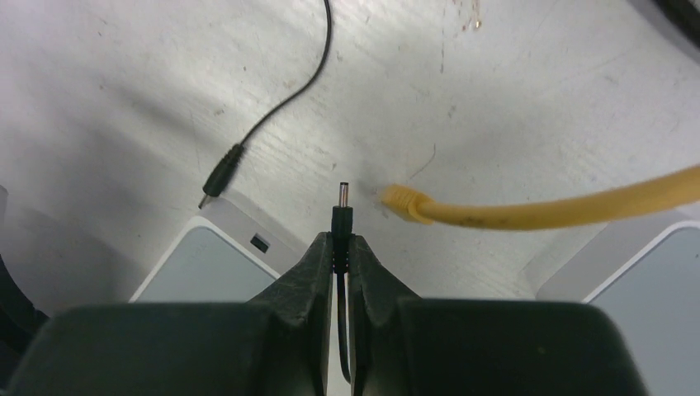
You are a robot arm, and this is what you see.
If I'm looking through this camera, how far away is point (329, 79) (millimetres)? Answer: 144 mm
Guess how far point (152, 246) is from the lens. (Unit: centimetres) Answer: 18 cm
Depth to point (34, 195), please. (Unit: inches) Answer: 7 in
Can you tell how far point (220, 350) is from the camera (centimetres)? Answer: 3 cm
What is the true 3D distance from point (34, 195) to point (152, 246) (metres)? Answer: 0.06 m
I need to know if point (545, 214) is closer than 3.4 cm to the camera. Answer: no
